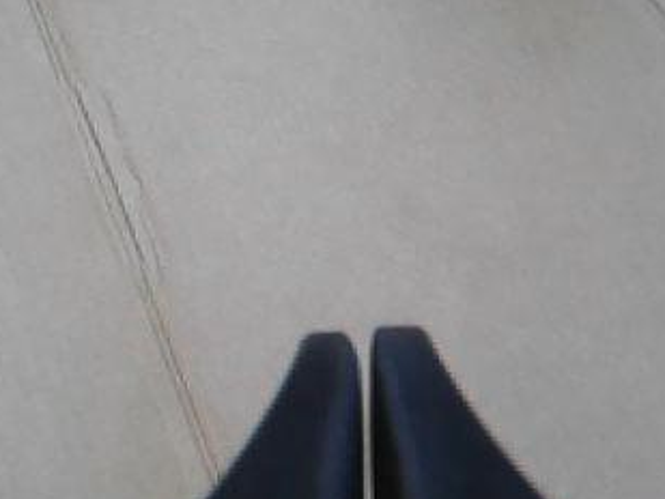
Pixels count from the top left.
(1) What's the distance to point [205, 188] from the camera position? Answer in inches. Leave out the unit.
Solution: 11.7
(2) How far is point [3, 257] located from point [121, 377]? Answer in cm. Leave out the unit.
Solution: 4.8
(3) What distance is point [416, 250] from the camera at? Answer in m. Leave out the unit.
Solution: 0.288
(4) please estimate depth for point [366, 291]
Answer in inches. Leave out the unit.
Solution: 11.1
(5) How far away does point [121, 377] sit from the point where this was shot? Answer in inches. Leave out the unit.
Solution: 10.6
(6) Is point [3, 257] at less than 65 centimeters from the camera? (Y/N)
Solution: Y
